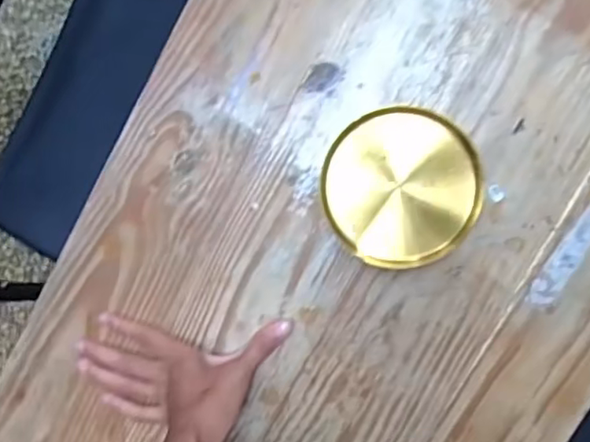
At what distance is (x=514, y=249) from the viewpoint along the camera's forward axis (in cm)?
54.0

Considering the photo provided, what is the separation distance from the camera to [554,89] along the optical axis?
526 millimetres

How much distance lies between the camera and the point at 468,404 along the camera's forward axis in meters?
0.558

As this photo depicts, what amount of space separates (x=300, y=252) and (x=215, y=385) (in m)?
0.142

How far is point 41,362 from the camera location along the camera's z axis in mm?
611

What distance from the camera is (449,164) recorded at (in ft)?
1.784

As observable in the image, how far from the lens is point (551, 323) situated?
0.543 m

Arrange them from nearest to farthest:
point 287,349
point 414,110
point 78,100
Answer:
point 414,110 < point 287,349 < point 78,100

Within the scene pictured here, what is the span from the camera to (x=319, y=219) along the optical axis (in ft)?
1.842

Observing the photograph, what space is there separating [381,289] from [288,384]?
128mm

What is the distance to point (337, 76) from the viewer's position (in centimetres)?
55.0

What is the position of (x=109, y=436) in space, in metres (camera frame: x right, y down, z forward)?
(-0.186, 0.217, 0.608)

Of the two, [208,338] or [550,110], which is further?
[208,338]

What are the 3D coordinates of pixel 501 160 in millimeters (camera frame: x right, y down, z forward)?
(183, -54, 536)

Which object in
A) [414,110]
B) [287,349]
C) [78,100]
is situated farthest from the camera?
[78,100]

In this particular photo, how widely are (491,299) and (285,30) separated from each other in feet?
1.004

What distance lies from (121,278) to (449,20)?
0.388 metres

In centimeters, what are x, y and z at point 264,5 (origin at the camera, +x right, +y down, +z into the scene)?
(-2.7, -19.5, 54.8)

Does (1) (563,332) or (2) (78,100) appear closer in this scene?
(1) (563,332)

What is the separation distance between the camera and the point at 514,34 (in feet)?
1.730

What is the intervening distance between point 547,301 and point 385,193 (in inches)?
6.82

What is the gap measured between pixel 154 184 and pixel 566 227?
1.241 ft
